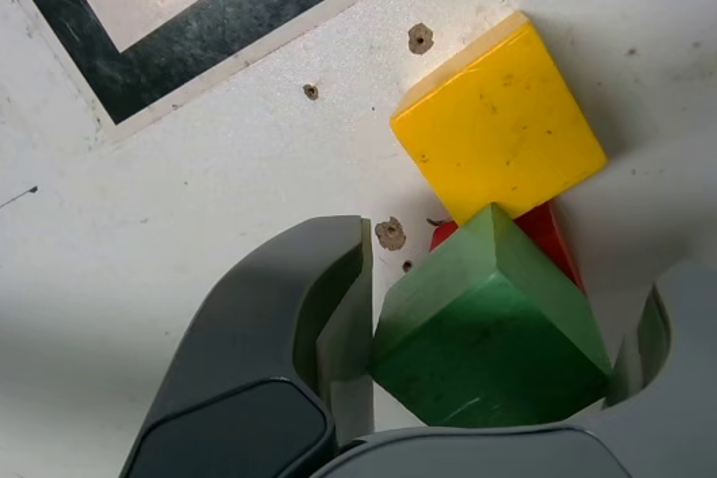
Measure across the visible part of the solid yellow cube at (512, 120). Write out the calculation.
Actual size ~ 4.0 cm
Edges: (426, 178), (565, 85)
Size in pixels = sqrt((565 - 426)**2 + (178 - 85)**2) = 167 px
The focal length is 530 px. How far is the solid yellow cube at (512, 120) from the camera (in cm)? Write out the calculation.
Distance from the camera = focal length * actual size / size in pixels = 530 * 4.0 / 167 = 12.7 cm
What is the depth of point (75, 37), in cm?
17.8
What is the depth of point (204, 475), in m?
0.066
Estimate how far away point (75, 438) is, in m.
0.295
